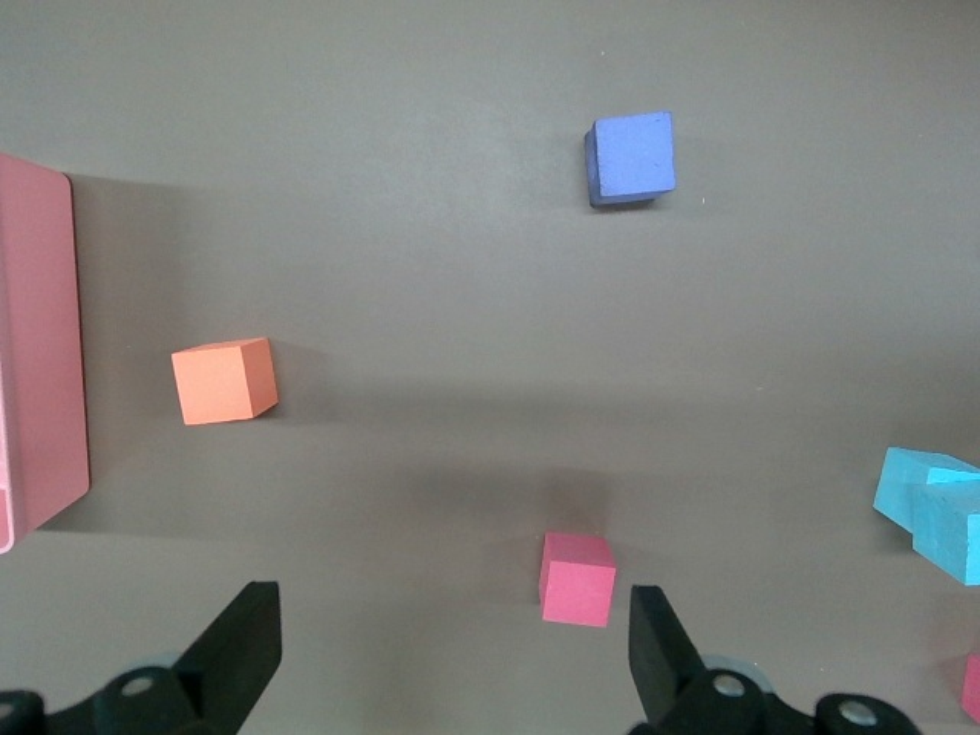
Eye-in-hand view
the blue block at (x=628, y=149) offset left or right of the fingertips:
right by 0.11 m
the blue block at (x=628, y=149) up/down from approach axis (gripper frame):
up by 0.21 m
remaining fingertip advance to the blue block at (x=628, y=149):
0.31 m
